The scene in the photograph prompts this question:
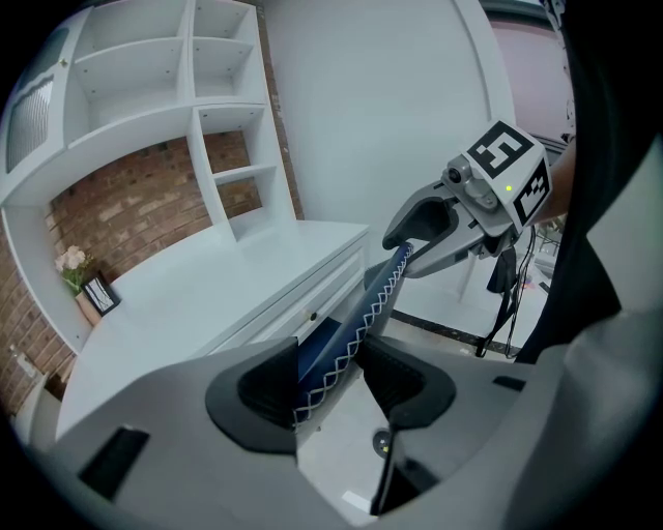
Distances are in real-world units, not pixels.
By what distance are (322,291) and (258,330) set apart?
0.548ft

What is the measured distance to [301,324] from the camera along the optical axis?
1.096 ft

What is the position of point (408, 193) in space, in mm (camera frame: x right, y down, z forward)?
(359, -317, 619)

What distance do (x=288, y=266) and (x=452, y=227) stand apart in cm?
29.3

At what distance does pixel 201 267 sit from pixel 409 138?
2.949 feet

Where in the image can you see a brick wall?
[136, 197]

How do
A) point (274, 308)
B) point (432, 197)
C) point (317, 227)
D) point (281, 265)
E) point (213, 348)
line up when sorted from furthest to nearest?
point (317, 227), point (281, 265), point (274, 308), point (213, 348), point (432, 197)

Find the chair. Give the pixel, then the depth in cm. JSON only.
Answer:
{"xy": [356, 321], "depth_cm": 9.9}

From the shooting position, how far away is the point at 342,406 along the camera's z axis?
625mm

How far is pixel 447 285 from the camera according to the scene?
2.208 feet

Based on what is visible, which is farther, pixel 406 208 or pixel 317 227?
pixel 317 227

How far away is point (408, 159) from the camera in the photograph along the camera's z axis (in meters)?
0.54

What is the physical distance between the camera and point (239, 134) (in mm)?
616

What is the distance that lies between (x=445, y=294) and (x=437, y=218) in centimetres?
72.6

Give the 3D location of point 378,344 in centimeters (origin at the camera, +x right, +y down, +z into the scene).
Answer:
(2.8, 4.5, 7.9)

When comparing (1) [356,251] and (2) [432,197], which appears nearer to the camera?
(2) [432,197]

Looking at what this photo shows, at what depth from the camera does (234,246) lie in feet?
1.63

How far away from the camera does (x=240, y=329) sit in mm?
221

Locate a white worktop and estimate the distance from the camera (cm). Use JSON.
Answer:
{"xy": [206, 290], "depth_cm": 29.7}

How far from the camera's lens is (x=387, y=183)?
25.81 inches
